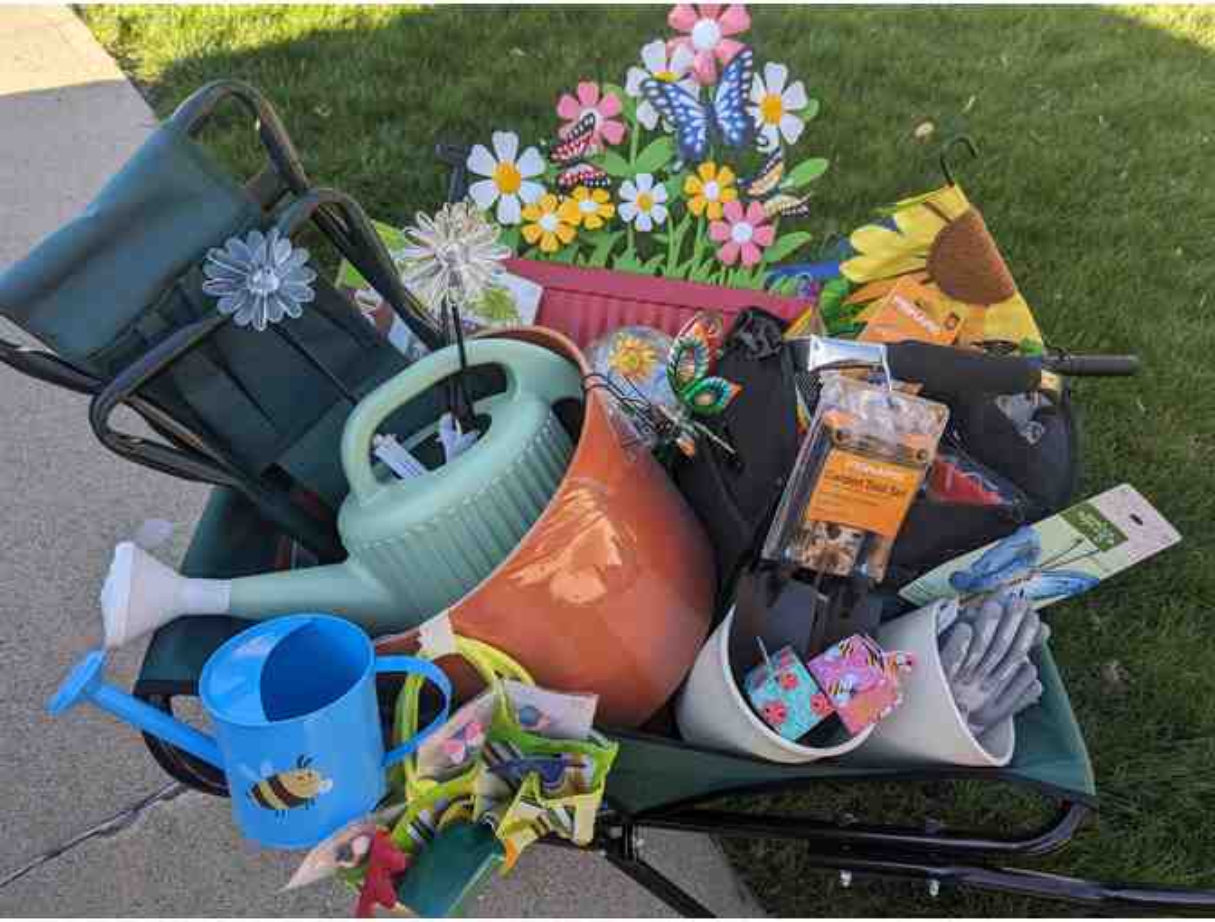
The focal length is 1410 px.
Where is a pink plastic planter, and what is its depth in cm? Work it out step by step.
Position in the image: (631, 299)
Endpoints: (508, 270), (805, 306)
Size in the image = √((805 - 508)² + (306 - 270)²) = 299 px
Physical size ≈ 27.2 cm
Depth = focal length · physical size / size in the image = 1410 · 27.2 / 299 = 128.3 cm
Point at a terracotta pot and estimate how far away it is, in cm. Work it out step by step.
Position in the image: (601, 573)
Endpoints: (572, 342), (601, 722)
Size in the image = √((601 - 572)² + (722 - 342)²) = 381 px
Physical size ≈ 26.5 cm
Depth = focal length · physical size / size in the image = 1410 · 26.5 / 381 = 98.1 cm
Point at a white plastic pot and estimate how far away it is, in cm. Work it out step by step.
Position in the image: (733, 713)
Endpoints: (687, 678), (828, 758)
Size in the image = √((828 - 687)² + (758 - 678)²) = 162 px
Physical size ≈ 11.2 cm
Depth = focal length · physical size / size in the image = 1410 · 11.2 / 162 = 97.5 cm
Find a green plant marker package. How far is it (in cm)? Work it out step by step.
Position in the image: (1054, 554)
Endpoints: (903, 597), (1167, 521)
Size in the image = √((1167 - 903)² + (597 - 521)²) = 275 px
Physical size ≈ 20.2 cm
Depth = focal length · physical size / size in the image = 1410 · 20.2 / 275 = 103.6 cm
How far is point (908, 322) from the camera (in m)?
1.173
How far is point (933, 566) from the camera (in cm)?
103.8
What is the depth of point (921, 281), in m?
1.199
